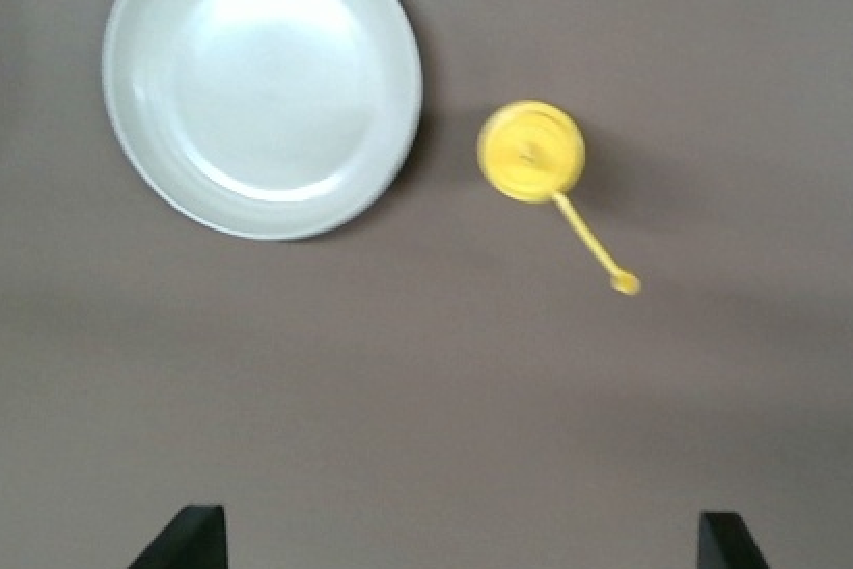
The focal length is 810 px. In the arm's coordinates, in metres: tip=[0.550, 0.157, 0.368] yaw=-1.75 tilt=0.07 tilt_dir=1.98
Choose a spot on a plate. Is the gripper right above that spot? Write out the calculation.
Plate: at (262, 65)
Where the gripper would land: (535, 238)
Gap right in the image ≈ -0.174 m
Gap up in the image ≈ 0.115 m
Image right, in the arm's axes = (cos(yaw), sin(yaw)) = (cos(-1.75), sin(-1.75)) = (-0.178, -0.984)
Image up, in the arm's axes = (-sin(yaw), cos(yaw)) = (0.984, -0.178)
Move = gap right × image right + gap up × image up = -0.174 × (-0.178, -0.984) + 0.115 × (0.984, -0.178) = (0.144, 0.151) m
New position = tip + move = (0.550, 0.157) + (0.144, 0.151) = (0.694, 0.308) m
Length of the move = √(0.144² + 0.151²) = 0.209 m
Lined up (within 0.02 m)? 0.209 ≥ 0.02, so no
